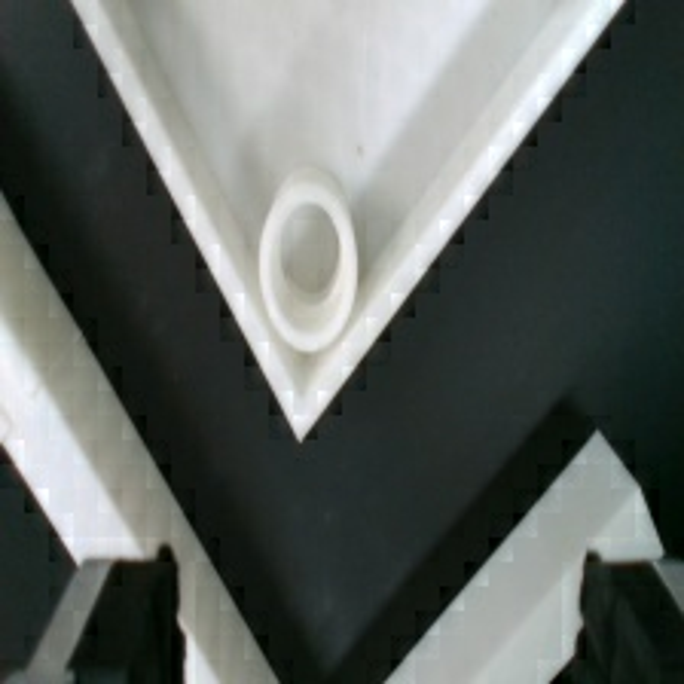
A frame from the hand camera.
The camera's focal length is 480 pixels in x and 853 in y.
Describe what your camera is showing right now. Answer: A white, pointed tray-like part with a hollow round piece near its corner sits above a dark surface, with more white pieces below and dark gripper fingers at the bottom edges.
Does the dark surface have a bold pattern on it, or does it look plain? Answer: It looks plain, with only soft shading and shadows.
Roughly how far is pixel [334, 105] from the round socket at [309, 258] in the actual scene? Tell me briefly. Answer: 3.3 cm or so.
In this picture, how far from the camera is the round socket at [309, 258]? Tell me briefly. Answer: 18.4 cm.
How far is pixel [395, 221] from where the picture was taken? Answer in a sentence. Answer: Its depth is about 18.2 cm.
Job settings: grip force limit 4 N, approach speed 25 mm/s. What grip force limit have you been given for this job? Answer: 4 N
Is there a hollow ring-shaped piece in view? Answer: Yes, there is a white one near the corner of the white tray-like part.
